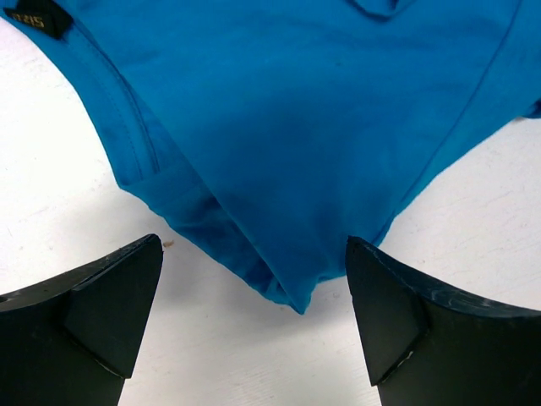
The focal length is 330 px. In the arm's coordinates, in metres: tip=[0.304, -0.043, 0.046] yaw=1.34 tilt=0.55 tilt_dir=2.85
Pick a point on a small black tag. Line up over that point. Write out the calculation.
Small black tag: at (44, 16)
Spot straight below the gripper: (252, 223)
Error right in the image ≈ -0.079 m
Error up in the image ≈ 0.092 m
Image right, in the arm's axes = (cos(yaw), sin(yaw)) = (cos(1.34), sin(1.34)) = (0.229, 0.973)
Image up, in the arm's axes = (-sin(yaw), cos(yaw)) = (-0.973, 0.229)
Move = error right × image right + error up × image up = -0.079 × (0.229, 0.973) + 0.092 × (-0.973, 0.229) = (-0.108, -0.056) m
Goal = tip + move = (0.304, -0.043) + (-0.108, -0.056) = (0.196, -0.099) m
Distance to move = √((-0.108)² + (-0.056)²) = 0.122 m
Lined up before the move (within 0.02 m)? 0.122 ≥ 0.02, so no
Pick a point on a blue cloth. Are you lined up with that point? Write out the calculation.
Blue cloth: at (276, 126)
Spot straight below the gripper: (252, 223)
Error right in the image ≈ 0.012 m
Error up in the image ≈ 0.049 m
Image right, in the arm's axes = (cos(yaw), sin(yaw)) = (cos(1.34), sin(1.34)) = (0.229, 0.973)
Image up, in the arm's axes = (-sin(yaw), cos(yaw)) = (-0.973, 0.229)
Move = error right × image right + error up × image up = 0.012 × (0.229, 0.973) + 0.049 × (-0.973, 0.229) = (-0.045, 0.023) m
Goal = tip + move = (0.304, -0.043) + (-0.045, 0.023) = (0.259, -0.020) m
Distance to move = √((-0.045)² + 0.023²) = 0.051 m
Lined up (within 0.02 m)? 0.051 ≥ 0.02, so no
